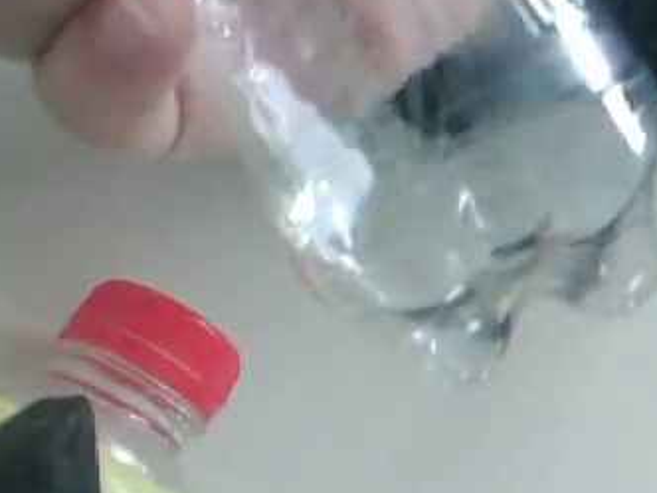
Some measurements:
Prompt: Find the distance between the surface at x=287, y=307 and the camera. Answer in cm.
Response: about 30 cm

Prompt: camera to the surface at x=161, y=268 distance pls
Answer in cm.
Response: about 28 cm

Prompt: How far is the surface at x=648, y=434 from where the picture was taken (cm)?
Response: about 40 cm

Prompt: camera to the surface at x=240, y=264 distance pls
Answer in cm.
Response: about 29 cm

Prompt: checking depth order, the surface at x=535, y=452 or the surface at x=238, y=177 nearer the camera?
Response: the surface at x=238, y=177

